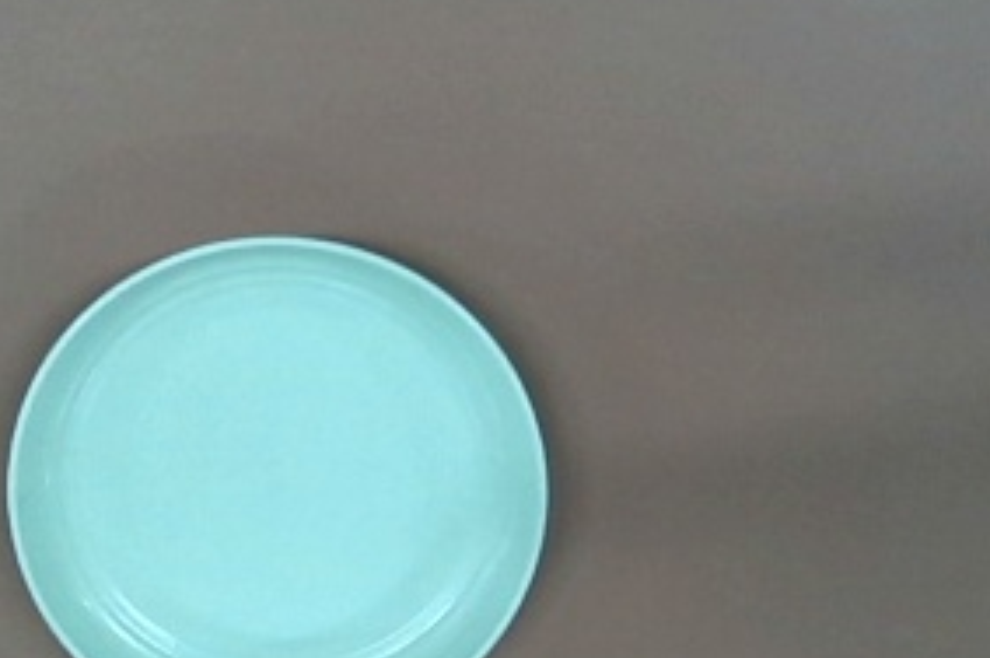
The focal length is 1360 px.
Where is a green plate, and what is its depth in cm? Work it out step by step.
Position in the image: (274, 491)
Endpoints: (8, 493), (547, 493)
Apparent size = 547 − 8 = 539 px
Physical size ≈ 19.9 cm
Depth = focal length × physical size / apparent size = 1360 × 19.9 / 539 = 50.2 cm
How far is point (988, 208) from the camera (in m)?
0.501
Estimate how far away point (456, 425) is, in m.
0.514
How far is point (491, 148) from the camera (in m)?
0.491
